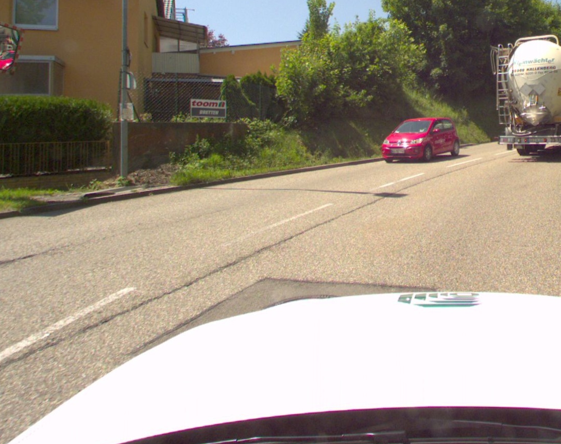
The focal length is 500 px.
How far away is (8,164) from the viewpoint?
43.5 feet

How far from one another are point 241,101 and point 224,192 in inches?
233

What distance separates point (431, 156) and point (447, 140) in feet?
5.22

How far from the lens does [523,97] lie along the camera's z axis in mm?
13232

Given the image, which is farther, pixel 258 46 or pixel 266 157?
pixel 258 46

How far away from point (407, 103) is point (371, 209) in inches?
727

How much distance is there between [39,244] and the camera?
7.86 meters

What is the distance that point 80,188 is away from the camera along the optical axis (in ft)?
44.7

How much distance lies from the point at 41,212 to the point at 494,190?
8.07 m

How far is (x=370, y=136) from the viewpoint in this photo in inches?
805

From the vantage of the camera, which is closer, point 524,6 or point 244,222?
point 244,222

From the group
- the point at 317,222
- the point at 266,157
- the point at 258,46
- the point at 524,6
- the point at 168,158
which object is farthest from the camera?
the point at 524,6

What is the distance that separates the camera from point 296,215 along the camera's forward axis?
8.63 meters

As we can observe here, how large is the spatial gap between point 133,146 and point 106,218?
192 inches

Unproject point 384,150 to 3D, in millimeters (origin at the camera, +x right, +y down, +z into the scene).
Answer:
(4113, -2668, 19984)

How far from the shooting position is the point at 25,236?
8.49 metres

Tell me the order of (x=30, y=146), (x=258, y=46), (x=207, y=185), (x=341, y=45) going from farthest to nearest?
(x=258, y=46) → (x=341, y=45) → (x=30, y=146) → (x=207, y=185)

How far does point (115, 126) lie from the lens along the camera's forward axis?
1384 centimetres

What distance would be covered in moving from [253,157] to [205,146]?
1.50 m

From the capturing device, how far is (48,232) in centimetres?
870

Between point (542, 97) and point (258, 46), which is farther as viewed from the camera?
point (258, 46)

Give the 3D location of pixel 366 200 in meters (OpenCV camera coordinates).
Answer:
(1.62, -0.34, 9.57)

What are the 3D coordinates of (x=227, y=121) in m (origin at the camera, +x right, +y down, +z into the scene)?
(-1.61, -3.20, 17.06)
